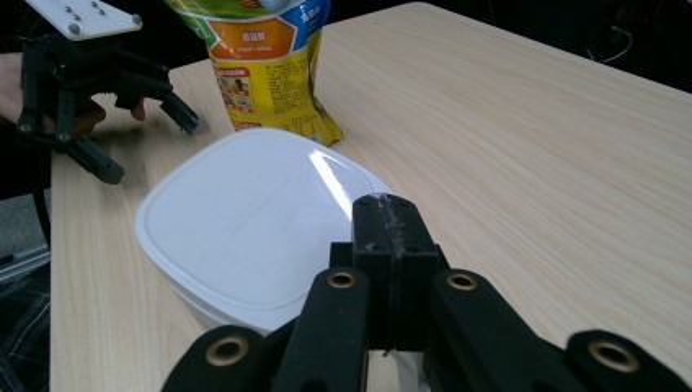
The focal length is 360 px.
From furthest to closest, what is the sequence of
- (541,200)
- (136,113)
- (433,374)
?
(136,113), (541,200), (433,374)

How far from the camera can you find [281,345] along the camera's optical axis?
0.064 m

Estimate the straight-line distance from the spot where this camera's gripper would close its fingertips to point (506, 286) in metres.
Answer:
0.159

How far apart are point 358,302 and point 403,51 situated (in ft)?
1.611

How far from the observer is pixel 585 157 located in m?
0.313

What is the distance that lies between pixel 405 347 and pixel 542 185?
0.263 metres

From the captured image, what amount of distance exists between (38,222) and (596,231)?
1.601m

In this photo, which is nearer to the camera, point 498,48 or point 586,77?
point 586,77

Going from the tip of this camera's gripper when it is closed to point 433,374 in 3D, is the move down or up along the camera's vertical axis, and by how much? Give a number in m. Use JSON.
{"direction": "down", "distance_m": 0.029}

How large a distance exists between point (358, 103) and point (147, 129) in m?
0.238

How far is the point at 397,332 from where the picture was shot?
7.9cm

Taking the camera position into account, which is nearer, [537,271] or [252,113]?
[537,271]

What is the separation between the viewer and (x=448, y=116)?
372 millimetres

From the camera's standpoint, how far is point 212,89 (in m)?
0.454

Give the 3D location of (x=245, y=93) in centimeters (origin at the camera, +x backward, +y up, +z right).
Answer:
(-27.9, 8.0, -7.9)

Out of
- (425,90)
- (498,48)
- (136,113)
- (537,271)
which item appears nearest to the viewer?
(537,271)

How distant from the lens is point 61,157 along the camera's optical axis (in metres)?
0.367

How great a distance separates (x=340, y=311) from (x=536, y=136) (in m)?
0.342

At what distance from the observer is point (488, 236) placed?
0.847 feet

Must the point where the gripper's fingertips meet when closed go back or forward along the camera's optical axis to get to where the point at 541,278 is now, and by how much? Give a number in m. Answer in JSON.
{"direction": "forward", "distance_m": 0.119}

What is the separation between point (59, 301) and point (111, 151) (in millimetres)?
181

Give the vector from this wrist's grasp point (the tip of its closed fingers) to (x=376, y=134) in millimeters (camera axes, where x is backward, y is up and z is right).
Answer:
(-246, 68, 22)

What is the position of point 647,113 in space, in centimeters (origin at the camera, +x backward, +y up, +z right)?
(-35.4, 8.3, 30.4)

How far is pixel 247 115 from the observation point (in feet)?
0.965

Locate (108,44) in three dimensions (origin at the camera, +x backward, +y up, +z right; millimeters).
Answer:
(-288, 123, -194)

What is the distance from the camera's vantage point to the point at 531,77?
0.421 meters

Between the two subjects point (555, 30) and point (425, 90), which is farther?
point (555, 30)
